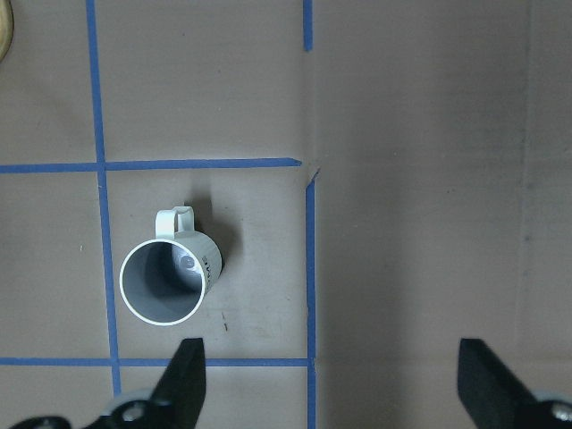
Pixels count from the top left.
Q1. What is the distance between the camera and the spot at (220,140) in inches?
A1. 18.6

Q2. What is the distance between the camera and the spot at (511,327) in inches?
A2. 19.0

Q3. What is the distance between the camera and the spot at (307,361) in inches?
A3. 19.6

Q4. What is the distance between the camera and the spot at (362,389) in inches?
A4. 19.6

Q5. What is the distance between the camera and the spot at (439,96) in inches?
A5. 18.0

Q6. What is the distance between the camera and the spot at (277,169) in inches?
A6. 18.6

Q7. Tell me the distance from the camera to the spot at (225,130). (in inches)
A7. 18.6

